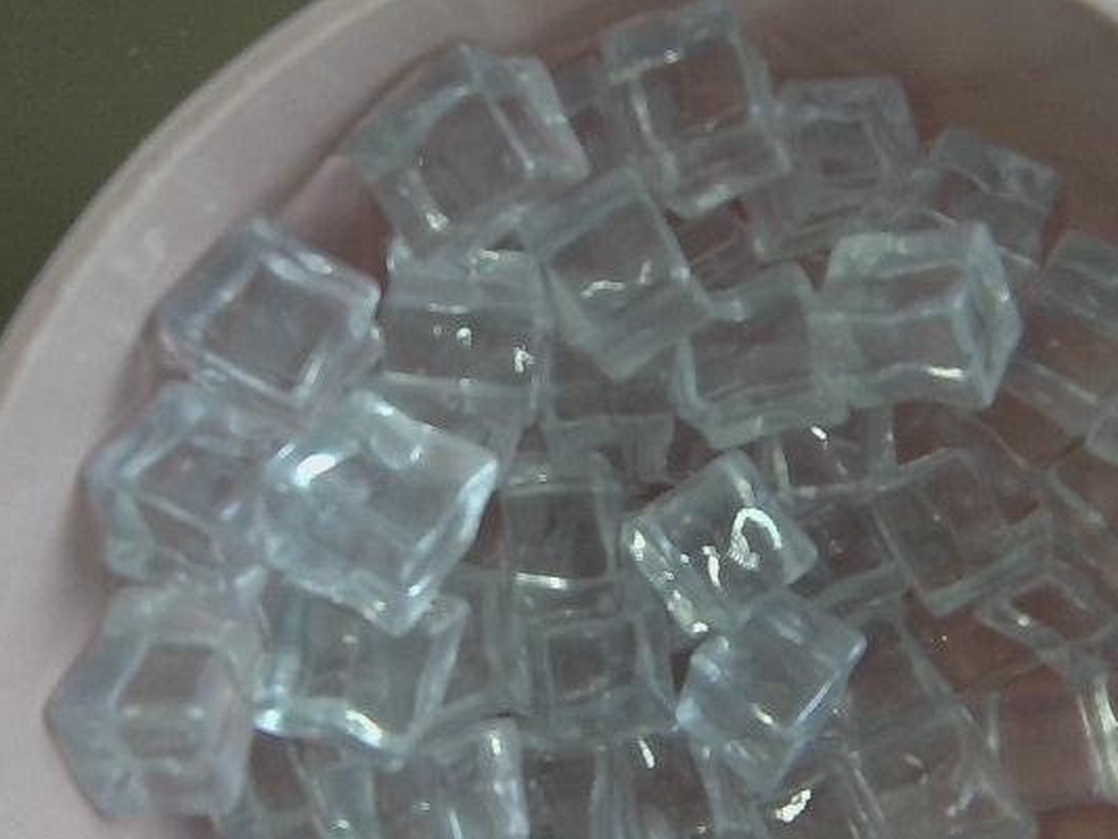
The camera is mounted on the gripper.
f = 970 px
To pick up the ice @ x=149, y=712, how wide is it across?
2.5cm
